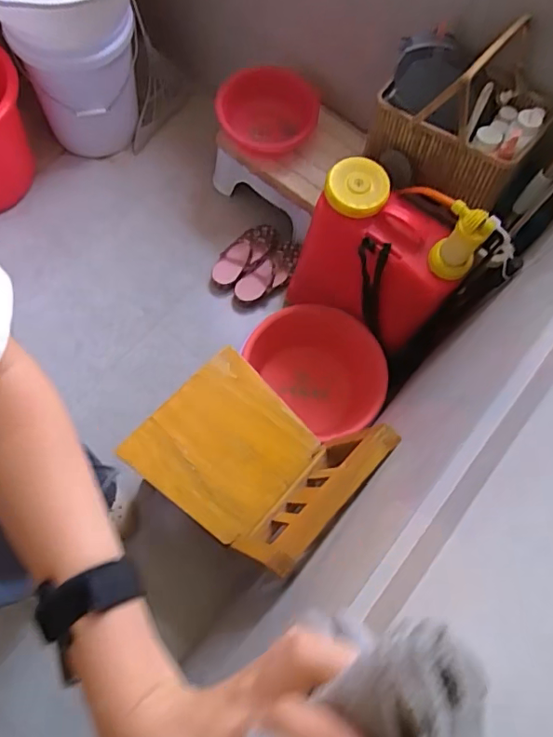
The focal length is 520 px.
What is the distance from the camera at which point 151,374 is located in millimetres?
1340

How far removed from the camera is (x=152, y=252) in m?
1.497

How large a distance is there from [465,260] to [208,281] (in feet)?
2.255

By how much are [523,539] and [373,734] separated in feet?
3.301

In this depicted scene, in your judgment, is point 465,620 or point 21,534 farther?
point 465,620

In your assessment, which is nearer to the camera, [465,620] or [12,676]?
[465,620]

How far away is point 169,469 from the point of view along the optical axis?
3.173 ft

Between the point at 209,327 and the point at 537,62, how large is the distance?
0.907m

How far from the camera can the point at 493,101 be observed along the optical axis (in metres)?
1.113

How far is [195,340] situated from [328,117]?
0.680 metres

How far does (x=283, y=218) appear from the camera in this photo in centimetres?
148.1

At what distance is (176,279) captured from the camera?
4.799 ft

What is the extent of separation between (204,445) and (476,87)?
78.8 centimetres

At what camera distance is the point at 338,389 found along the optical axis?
4.325 ft

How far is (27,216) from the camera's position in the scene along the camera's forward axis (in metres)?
1.468

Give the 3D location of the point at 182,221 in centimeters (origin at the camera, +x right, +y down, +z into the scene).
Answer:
(-28.5, -43.5, 155.6)

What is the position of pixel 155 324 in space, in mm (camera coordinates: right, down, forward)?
(-334, -119, 1405)

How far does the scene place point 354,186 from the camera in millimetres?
1077

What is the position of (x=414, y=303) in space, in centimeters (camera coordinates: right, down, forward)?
(28.9, -13.6, 114.8)

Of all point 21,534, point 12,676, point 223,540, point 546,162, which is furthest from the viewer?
point 12,676

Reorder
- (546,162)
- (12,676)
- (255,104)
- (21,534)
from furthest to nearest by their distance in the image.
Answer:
(255,104), (12,676), (546,162), (21,534)

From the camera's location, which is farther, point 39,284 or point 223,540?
point 39,284

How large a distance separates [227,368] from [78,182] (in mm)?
905
